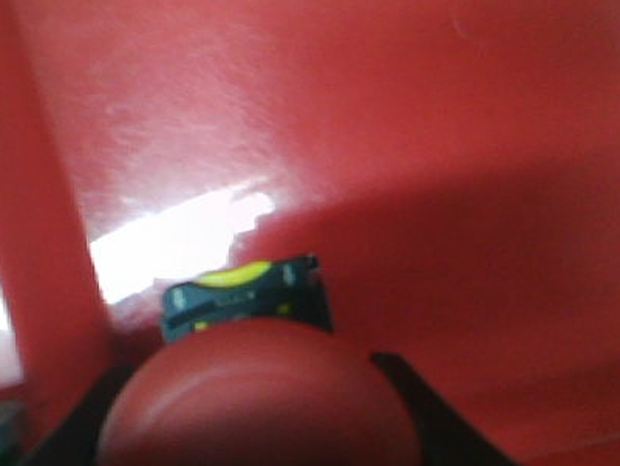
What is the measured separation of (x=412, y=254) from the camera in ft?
0.602

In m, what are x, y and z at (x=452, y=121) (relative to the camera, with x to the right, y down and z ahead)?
(0.034, -0.027, 0.183)

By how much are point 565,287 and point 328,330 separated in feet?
0.255

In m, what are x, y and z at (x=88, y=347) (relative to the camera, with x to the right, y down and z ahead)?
(-0.052, 0.027, 0.177)

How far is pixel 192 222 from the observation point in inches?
7.17

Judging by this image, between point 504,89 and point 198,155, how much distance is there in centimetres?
7.5

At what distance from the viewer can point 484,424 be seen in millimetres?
185

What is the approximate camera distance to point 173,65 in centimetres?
18.1

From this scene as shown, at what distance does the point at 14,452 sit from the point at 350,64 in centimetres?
11.2

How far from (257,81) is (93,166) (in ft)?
0.148

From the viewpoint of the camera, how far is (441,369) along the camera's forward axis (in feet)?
0.604

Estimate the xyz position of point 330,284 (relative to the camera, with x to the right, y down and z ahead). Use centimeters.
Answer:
(0.5, 1.2, 18.2)

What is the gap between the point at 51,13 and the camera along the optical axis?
18.0 centimetres

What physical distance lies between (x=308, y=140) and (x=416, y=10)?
1.58 inches

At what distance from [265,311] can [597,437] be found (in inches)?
3.87

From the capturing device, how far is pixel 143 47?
18.1cm

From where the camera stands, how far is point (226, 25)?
18.1cm

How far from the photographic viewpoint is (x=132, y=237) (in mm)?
182
